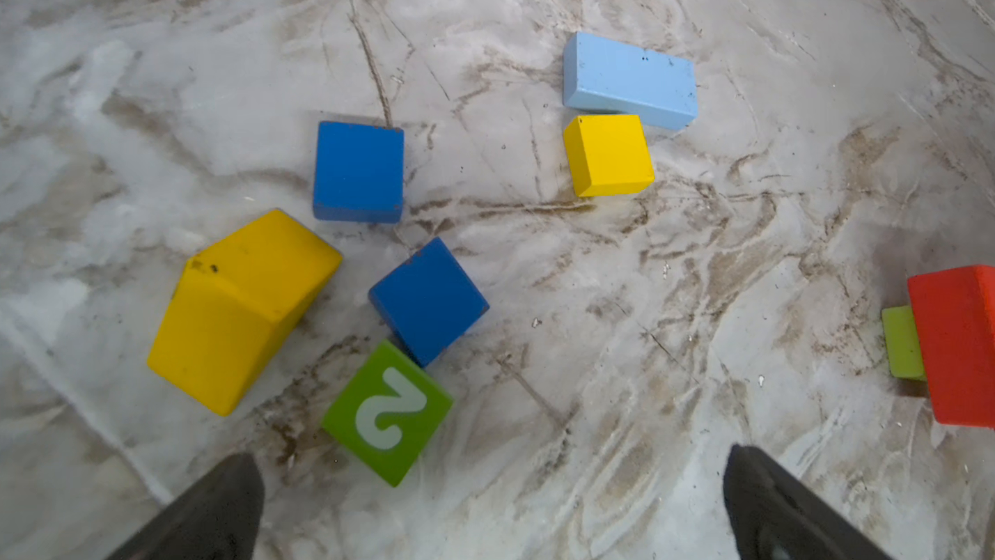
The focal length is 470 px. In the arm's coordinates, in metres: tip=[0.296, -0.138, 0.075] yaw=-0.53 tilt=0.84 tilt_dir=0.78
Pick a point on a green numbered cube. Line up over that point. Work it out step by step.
Green numbered cube: pixel (386, 414)
Spot straight below the gripper: (432, 450)
Error right in the image ≈ -0.017 m
Error up in the image ≈ 0.012 m
Image right, in the arm's axes = (cos(yaw), sin(yaw)) = (cos(-0.53), sin(-0.53)) = (0.863, -0.506)
Image up, in the arm's axes = (-sin(yaw), cos(yaw)) = (0.506, 0.863)
Move = error right × image right + error up × image up = -0.017 × (0.863, -0.506) + 0.012 × (0.506, 0.863) = (-0.009, 0.019) m
Target = tip + move = (0.296, -0.138) + (-0.009, 0.019) = (0.287, -0.119) m
Distance to move = √((-0.009)² + 0.019²) = 0.021 m
Lined up before moving (within 0.02 m)? 0.021 ≥ 0.02, so no
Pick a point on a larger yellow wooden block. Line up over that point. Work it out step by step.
Larger yellow wooden block: pixel (251, 281)
Spot straight below the gripper: (432, 450)
Error right in the image ≈ -0.058 m
Error up in the image ≈ 0.046 m
Image right, in the arm's axes = (cos(yaw), sin(yaw)) = (cos(-0.53), sin(-0.53)) = (0.863, -0.506)
Image up, in the arm's axes = (-sin(yaw), cos(yaw)) = (0.506, 0.863)
Move = error right × image right + error up × image up = -0.058 × (0.863, -0.506) + 0.046 × (0.506, 0.863) = (-0.027, 0.069) m
Target = tip + move = (0.296, -0.138) + (-0.027, 0.069) = (0.269, -0.069) m
Distance to move = √((-0.027)² + 0.069²) = 0.074 m
Lined up before moving (within 0.02 m)? 0.074 ≥ 0.02, so no
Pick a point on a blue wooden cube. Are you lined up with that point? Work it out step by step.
Blue wooden cube: pixel (358, 165)
Spot straight below the gripper: (432, 450)
Error right in the image ≈ -0.033 m
Error up in the image ≈ 0.087 m
Image right, in the arm's axes = (cos(yaw), sin(yaw)) = (cos(-0.53), sin(-0.53)) = (0.863, -0.506)
Image up, in the arm's axes = (-sin(yaw), cos(yaw)) = (0.506, 0.863)
Move = error right × image right + error up × image up = -0.033 × (0.863, -0.506) + 0.087 × (0.506, 0.863) = (0.016, 0.092) m
Target = tip + move = (0.296, -0.138) + (0.016, 0.092) = (0.312, -0.046) m
Distance to move = √(0.016² + 0.092²) = 0.093 m
Lined up (within 0.02 m)? 0.093 ≥ 0.02, so no
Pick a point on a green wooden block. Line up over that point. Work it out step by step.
Green wooden block: pixel (897, 319)
Spot straight below the gripper: (432, 450)
Error right in the image ≈ 0.220 m
Error up in the image ≈ 0.049 m
Image right, in the arm's axes = (cos(yaw), sin(yaw)) = (cos(-0.53), sin(-0.53)) = (0.863, -0.506)
Image up, in the arm's axes = (-sin(yaw), cos(yaw)) = (0.506, 0.863)
Move = error right × image right + error up × image up = 0.220 × (0.863, -0.506) + 0.049 × (0.506, 0.863) = (0.215, -0.069) m
Target = tip + move = (0.296, -0.138) + (0.215, -0.069) = (0.511, -0.207) m
Distance to move = √(0.215² + (-0.069)²) = 0.226 m
Lined up before moving (within 0.02 m)? 0.226 ≥ 0.02, so no
